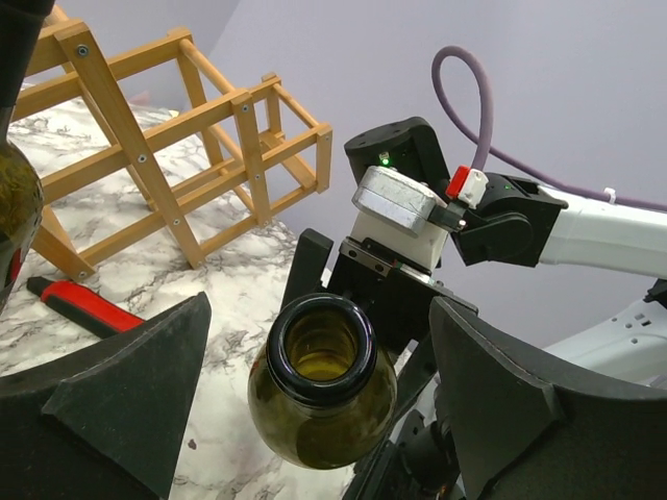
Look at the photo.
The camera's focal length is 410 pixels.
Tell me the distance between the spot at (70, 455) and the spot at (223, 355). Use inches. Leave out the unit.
16.0
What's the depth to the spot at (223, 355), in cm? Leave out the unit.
46.1
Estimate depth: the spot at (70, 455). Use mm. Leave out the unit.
70
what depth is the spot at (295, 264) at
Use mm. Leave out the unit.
267
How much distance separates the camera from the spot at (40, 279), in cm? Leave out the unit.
38.0
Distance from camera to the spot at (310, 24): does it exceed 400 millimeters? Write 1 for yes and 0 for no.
1
